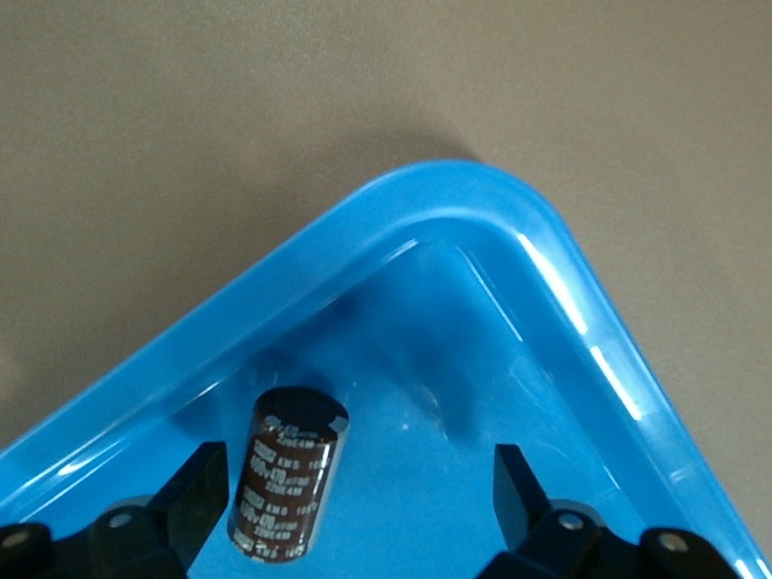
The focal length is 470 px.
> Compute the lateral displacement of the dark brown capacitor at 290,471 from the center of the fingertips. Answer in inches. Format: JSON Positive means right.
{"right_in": -0.7}
